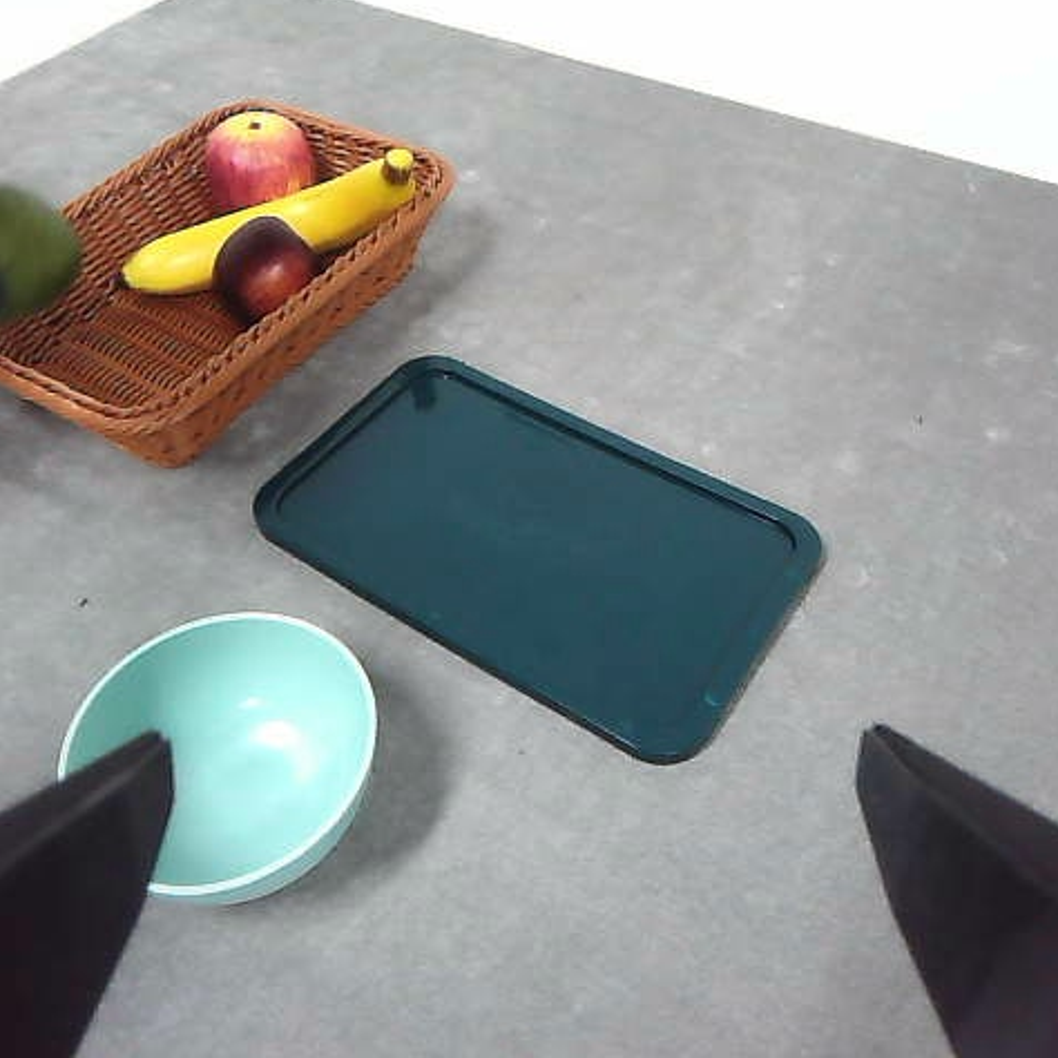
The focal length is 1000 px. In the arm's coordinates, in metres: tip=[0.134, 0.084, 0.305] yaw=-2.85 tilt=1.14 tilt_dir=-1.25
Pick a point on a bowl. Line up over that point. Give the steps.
Bowl: pixel (262, 701)
Going straight down, the gripper lands: below the picture
Offset right in the picture ≈ -0.127 m
Offset up in the picture ≈ 0.187 m
Picture right, in the arm's axes = (cos(yaw), sin(yaw)) = (cos(-2.85), sin(-2.85)) = (-0.958, -0.287)
Picture up, in the arm's axes = (-sin(yaw), cos(yaw)) = (0.287, -0.958)
Move = offset right × picture right + offset up × picture up = -0.127 × (-0.958, -0.287) + 0.187 × (0.287, -0.958) = (0.175, -0.143) m
New position = tip + move = (0.134, 0.084) + (0.175, -0.143) = (0.309, -0.059) m
Length of the move = √(0.175² + (-0.143)²) = 0.226 m
Lined up already (within 0.02 m)? 0.226 ≥ 0.02, so no
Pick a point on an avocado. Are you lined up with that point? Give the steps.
Avocado: pixel (30, 242)
Going straight down, the gripper lands: below the picture
Offset right in the picture ≈ -0.230 m
Offset up in the picture ≈ 0.348 m
Picture right, in the arm's axes = (cos(yaw), sin(yaw)) = (cos(-2.85), sin(-2.85)) = (-0.958, -0.287)
Picture up, in the arm's axes = (-sin(yaw), cos(yaw)) = (0.287, -0.958)
Move = offset right × picture right + offset up × picture up = -0.230 × (-0.958, -0.287) + 0.348 × (0.287, -0.958) = (0.320, -0.267) m
New position = tip + move = (0.134, 0.084) + (0.320, -0.267) = (0.454, -0.183) m
Length of the move = √(0.320² + (-0.267)²) = 0.417 m
Lined up (within 0.02 m)? 0.417 ≥ 0.02, so no
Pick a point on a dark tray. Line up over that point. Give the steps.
Dark tray: pixel (619, 583)
Going straight down, the gripper lands: below the picture
Offset right in the picture ≈ 0.035 m
Offset up in the picture ≈ 0.261 m
Picture right, in the arm's axes = (cos(yaw), sin(yaw)) = (cos(-2.85), sin(-2.85)) = (-0.958, -0.287)
Picture up, in the arm's axes = (-sin(yaw), cos(yaw)) = (0.287, -0.958)
Move = offset right × picture right + offset up × picture up = 0.035 × (-0.958, -0.287) + 0.261 × (0.287, -0.958) = (0.041, -0.260) m
New position = tip + move = (0.134, 0.084) + (0.041, -0.260) = (0.175, -0.176) m
Length of the move = √(0.041² + (-0.260)²) = 0.263 m
Lined up already (within 0.02 m)? 0.263 ≥ 0.02, so no
